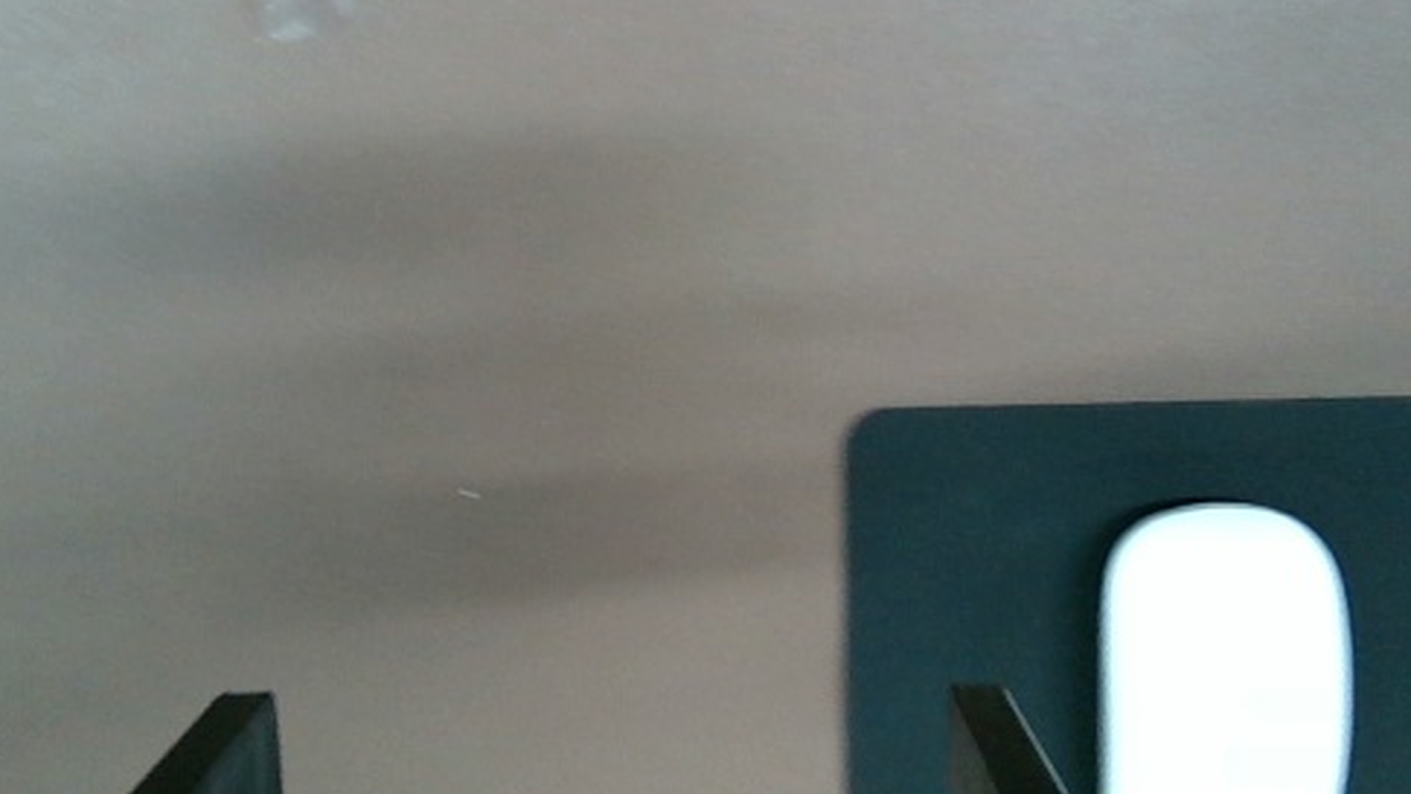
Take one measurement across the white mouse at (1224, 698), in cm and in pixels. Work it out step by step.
True size: about 6.0 cm
Endpoints: (1101, 698), (1351, 698)
Apparent size = 1351 - 1101 = 250 px
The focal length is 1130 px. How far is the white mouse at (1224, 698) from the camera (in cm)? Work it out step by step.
Distance = focal length * true size / apparent size = 1130 * 6.0 / 250 = 27.1 cm
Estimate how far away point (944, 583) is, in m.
0.29
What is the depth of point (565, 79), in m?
0.27
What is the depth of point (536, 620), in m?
0.30
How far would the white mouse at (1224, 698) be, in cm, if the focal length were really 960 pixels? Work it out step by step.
Distance = focal length * true size / apparent size = 960 * 6.0 / 250 = 23.0 cm
